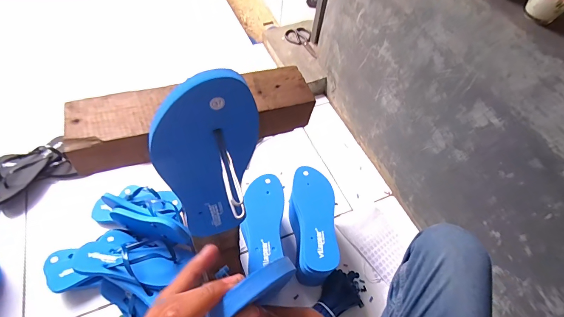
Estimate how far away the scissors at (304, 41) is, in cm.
117.4
